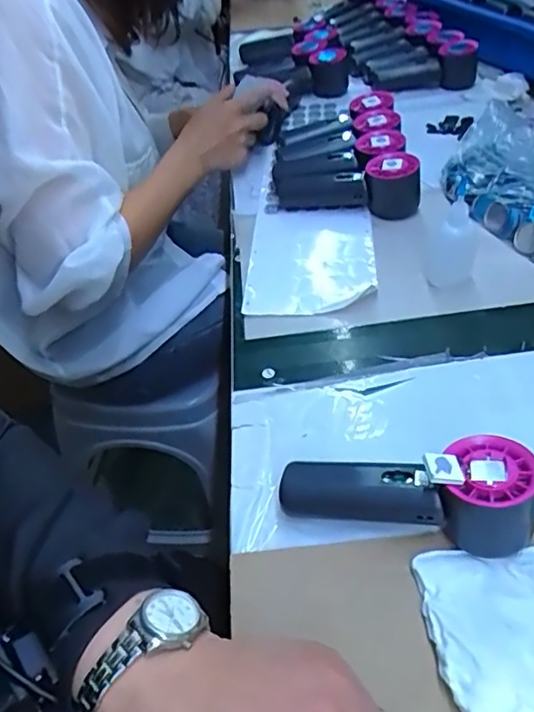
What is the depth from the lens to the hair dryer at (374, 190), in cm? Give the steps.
Edges: (277, 186), (419, 186)
Actual size across the view ~ 16.1 cm
Size in the image = 419 - 277 = 142 px
Focal length ~ 570 px
Depth = focal length * actual size / size in the image = 570 * 16.1 / 142 = 64.6 cm
